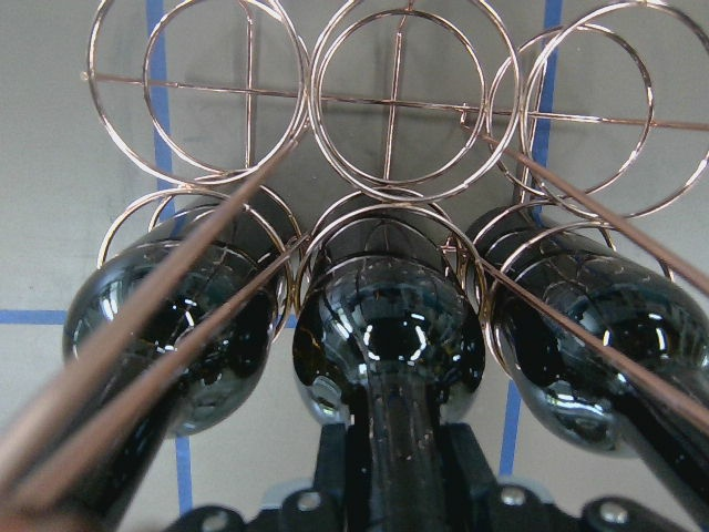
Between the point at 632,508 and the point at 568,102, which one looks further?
the point at 568,102

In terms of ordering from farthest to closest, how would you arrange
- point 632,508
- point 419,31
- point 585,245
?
point 419,31, point 585,245, point 632,508

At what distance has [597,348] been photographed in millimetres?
171

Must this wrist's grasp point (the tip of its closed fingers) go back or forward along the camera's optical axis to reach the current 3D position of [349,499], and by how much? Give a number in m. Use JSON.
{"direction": "back", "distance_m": 0.048}

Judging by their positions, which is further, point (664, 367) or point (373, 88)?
point (373, 88)

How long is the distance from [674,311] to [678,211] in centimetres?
19.7

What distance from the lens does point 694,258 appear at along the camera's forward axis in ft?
1.12

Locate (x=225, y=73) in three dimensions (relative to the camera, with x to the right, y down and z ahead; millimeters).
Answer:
(-79, -116, 310)

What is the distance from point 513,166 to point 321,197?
0.400 feet

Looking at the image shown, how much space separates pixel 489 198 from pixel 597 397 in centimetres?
17.8

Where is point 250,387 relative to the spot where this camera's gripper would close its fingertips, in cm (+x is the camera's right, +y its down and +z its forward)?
(-5.2, -1.2, 3.4)

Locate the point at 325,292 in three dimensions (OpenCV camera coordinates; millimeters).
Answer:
(-11, 9, 184)

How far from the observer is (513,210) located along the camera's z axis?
0.30 metres

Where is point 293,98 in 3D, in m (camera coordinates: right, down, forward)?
(-0.039, -0.102, 0.314)

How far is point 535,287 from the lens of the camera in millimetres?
207

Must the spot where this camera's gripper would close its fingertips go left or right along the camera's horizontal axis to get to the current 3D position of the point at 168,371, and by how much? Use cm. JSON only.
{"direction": "left", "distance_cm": 6.8}

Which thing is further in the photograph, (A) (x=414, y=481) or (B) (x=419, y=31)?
(B) (x=419, y=31)

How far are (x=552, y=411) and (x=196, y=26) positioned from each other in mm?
280

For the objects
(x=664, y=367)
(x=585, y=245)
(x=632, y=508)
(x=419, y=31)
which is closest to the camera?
(x=632, y=508)

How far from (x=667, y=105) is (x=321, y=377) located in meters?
0.28

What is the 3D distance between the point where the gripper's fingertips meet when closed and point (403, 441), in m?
0.04

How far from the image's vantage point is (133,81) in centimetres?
31.1

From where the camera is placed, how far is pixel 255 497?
1.268ft

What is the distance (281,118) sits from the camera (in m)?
0.32

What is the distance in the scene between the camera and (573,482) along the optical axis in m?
0.39

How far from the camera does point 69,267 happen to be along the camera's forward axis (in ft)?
1.12

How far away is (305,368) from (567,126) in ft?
0.78
